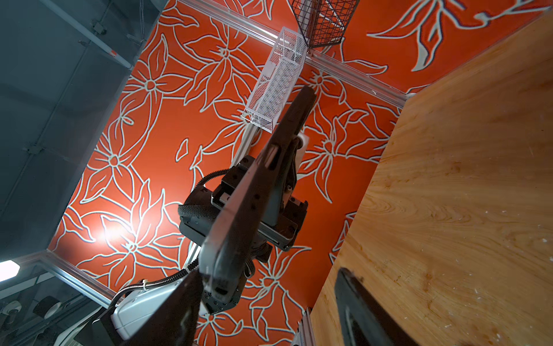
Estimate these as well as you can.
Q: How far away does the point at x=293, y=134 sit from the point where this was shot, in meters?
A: 0.128 meters
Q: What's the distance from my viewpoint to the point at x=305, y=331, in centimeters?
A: 57.0 centimeters
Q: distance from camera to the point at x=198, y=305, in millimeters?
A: 87 millimeters
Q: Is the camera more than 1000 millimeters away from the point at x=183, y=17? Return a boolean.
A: false
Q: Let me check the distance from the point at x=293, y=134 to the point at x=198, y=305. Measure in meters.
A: 0.100 meters
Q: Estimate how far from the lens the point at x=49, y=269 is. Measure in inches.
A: 26.7 inches
